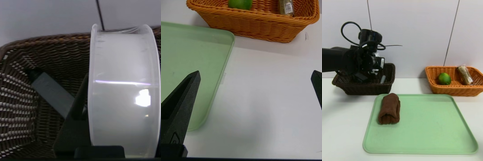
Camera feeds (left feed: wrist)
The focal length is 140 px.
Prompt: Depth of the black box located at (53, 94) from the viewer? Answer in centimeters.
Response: 24.3 cm

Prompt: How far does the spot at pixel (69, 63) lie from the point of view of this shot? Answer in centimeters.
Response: 27.1 cm

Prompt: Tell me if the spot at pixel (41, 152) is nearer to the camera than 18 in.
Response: yes

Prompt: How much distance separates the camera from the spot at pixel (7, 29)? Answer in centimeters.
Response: 23.8 cm

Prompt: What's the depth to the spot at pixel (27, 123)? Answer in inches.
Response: 11.1 in

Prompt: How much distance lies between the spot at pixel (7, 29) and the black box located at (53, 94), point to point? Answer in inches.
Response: 4.8 in

